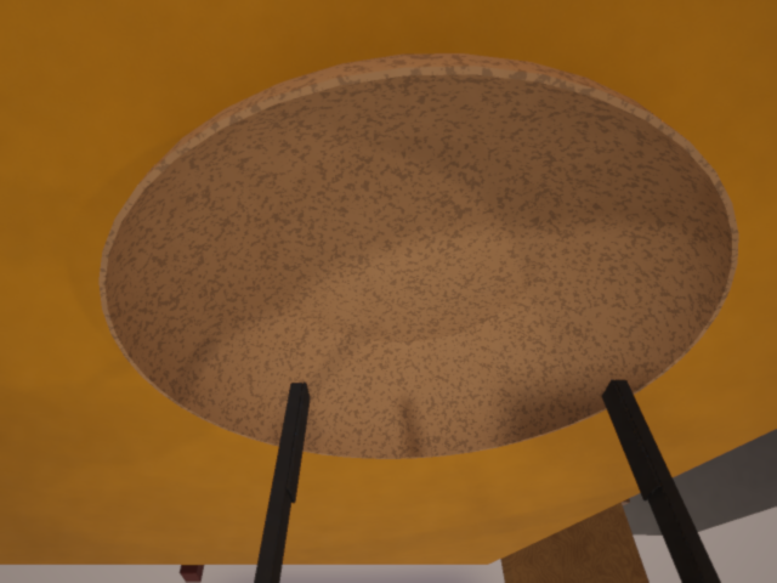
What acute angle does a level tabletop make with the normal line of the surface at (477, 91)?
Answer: 48 deg
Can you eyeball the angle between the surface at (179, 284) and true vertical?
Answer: 43 deg
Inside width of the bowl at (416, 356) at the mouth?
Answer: 8.1 in
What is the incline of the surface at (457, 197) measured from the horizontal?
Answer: 0 deg
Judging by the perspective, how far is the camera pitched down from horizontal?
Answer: 40 deg
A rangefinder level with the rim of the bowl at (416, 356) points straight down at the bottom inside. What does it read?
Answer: 1.9 in
